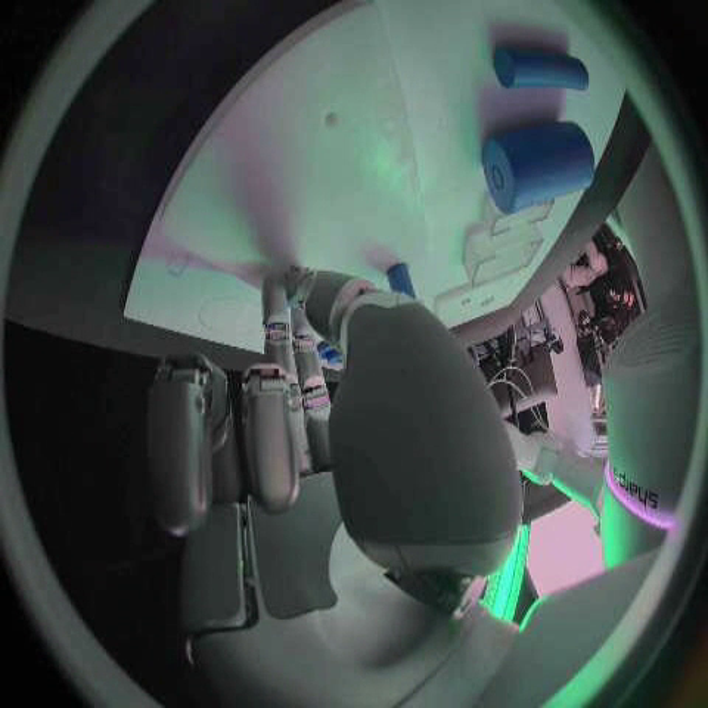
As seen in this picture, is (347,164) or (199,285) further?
(199,285)

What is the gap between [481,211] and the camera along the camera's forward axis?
10.8cm

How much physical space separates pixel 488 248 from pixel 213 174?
0.177 m

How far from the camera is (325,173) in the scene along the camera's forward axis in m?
0.071

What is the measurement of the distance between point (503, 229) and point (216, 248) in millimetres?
185

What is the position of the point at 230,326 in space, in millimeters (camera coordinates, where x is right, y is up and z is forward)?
(-119, 21, 177)

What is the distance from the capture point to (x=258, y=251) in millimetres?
97

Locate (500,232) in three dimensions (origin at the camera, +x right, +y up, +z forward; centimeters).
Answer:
(11.1, 7.1, 11.1)

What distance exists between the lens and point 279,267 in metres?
0.114

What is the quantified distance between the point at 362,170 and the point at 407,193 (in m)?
0.030

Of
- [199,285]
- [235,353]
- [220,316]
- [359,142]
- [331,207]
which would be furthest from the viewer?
[235,353]

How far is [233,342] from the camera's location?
0.207m

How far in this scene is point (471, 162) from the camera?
0.076m

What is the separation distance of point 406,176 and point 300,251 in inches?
2.61

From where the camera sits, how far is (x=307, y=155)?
0.206 feet

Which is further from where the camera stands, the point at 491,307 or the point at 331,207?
the point at 491,307

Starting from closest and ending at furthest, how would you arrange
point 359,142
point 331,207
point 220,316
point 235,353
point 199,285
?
1. point 359,142
2. point 331,207
3. point 199,285
4. point 220,316
5. point 235,353

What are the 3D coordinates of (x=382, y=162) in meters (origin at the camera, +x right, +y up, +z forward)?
(0.015, 0.069, 0.074)

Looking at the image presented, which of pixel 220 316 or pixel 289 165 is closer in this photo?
pixel 289 165

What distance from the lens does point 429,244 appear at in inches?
5.28

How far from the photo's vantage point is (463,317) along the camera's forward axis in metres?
0.306

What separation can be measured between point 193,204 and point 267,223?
3.6 centimetres

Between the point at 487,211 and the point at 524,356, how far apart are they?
5.302 feet
